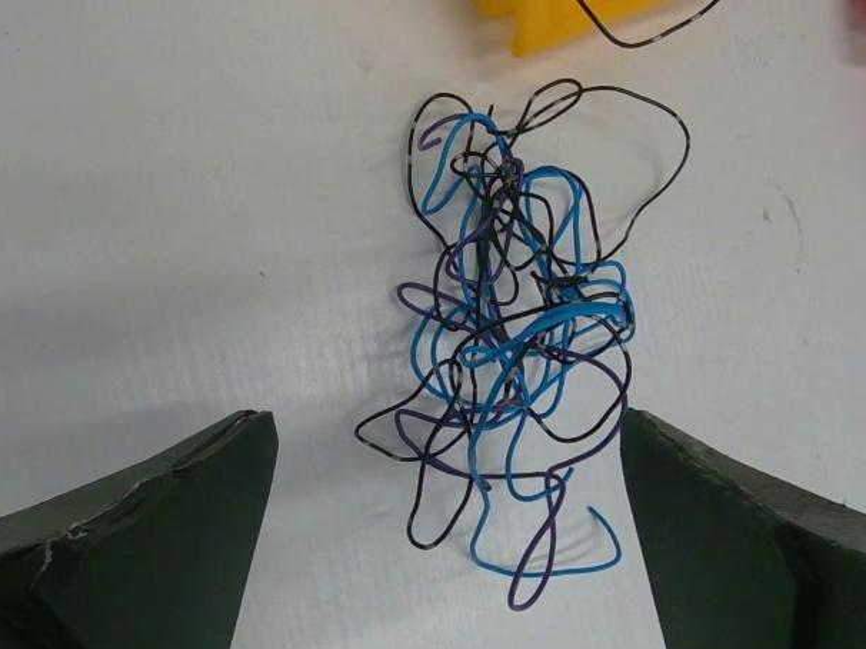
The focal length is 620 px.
how much further does the gripper need to advance to be level with the yellow bin at [542, 35]
=> 136 millimetres
Gripper pointing at the yellow bin at [542, 35] with under 30 millimetres of offset from its axis?
=> no
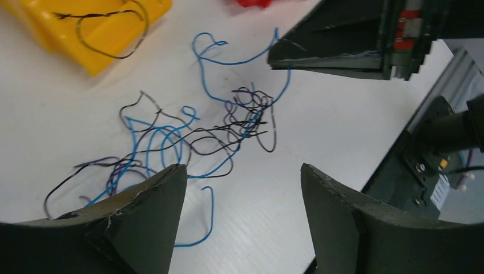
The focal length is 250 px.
how much further does the gripper need to advance to be level with the glossy yellow plastic bin at [111, 32]
=> 130 millimetres
